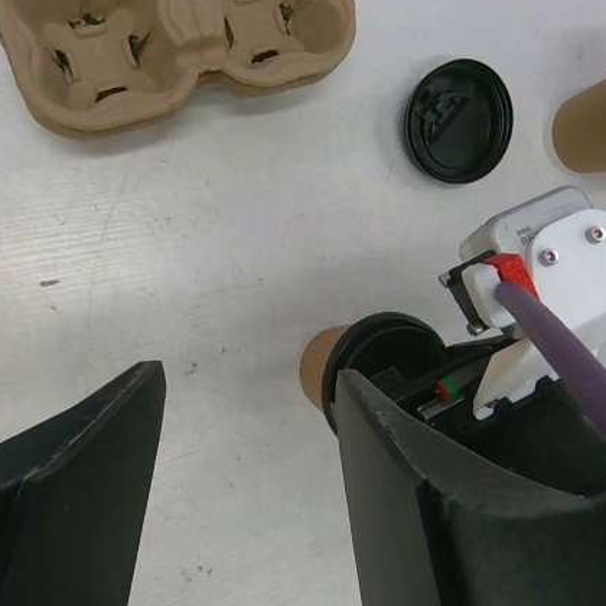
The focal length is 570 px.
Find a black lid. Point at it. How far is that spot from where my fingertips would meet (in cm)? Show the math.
Where the fingertips would meet: pixel (247, 377), depth: about 14.9 cm
Black lid: pixel (460, 110), depth: about 44.3 cm
Ahead = object depth - fingertip depth = 44.3 - 14.9 = 29.4 cm
Right of the fingertips: about 15.7 cm
Down from the fingertips: about -17.6 cm
Total distance = sqrt(ahead^2 + right^2 + down^2) = sqrt(29.4^2 + 15.7^2 + (-17.6)^2) = 37.7 cm
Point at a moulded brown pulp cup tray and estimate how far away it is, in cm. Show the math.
Location: (111, 42)
Edges: (5, 48), (349, 48)
Apparent size = 349 - 5 = 344 px
Actual size: about 20.6 cm
Depth = focal length * actual size / apparent size = 570 * 20.6 / 344 = 34.1 cm
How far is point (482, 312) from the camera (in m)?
0.183
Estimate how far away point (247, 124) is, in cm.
40.9
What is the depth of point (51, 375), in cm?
37.7
